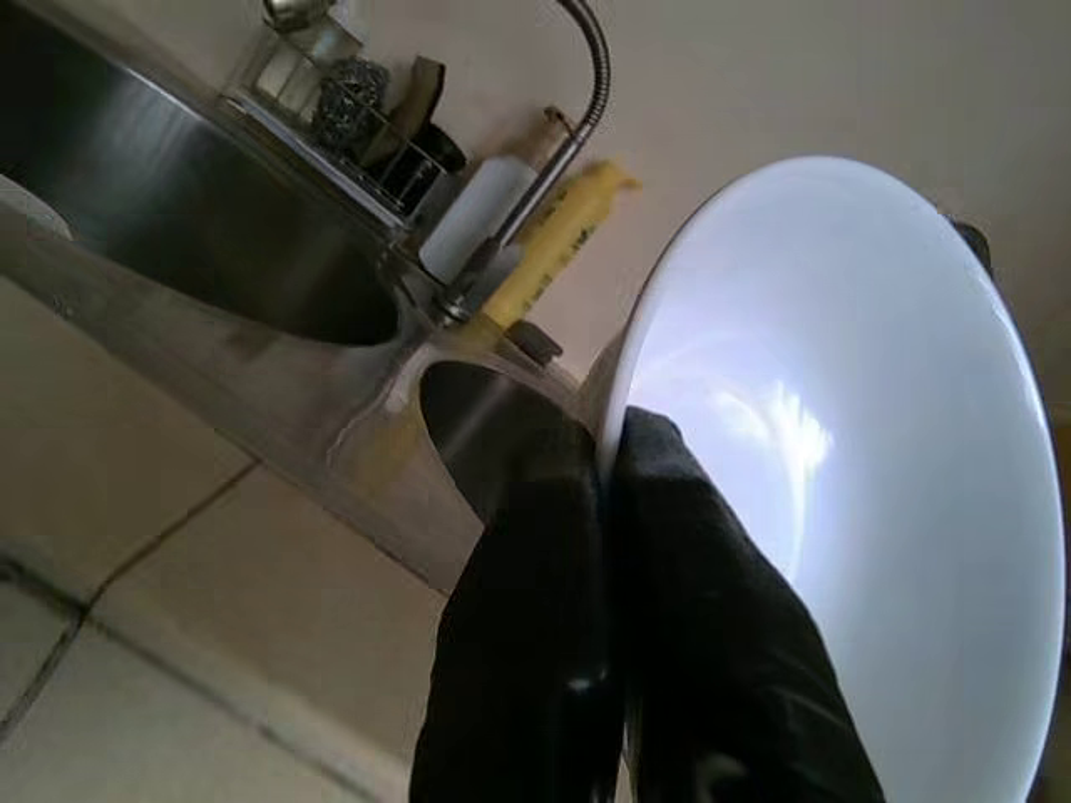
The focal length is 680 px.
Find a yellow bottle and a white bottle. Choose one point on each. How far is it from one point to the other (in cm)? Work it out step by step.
Yellow bottle: at (559, 233), depth ≈ 63.2 cm
White bottle: at (504, 176), depth ≈ 61.0 cm
Offset in the image plane ≈ 6.9 cm
Depth offset = 63.2 - 61.0 = 2.2 cm
Total distance = √(offset in the image plane² + depth offset²) = √(6.9² + 2.2²) = 7.2 cm
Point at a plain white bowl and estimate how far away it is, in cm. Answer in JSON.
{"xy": [827, 343], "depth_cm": 16.4}
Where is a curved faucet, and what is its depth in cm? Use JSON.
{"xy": [496, 258], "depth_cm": 56.6}
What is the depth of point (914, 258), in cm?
14.8
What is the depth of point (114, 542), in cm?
13.6
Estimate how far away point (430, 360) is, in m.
0.446
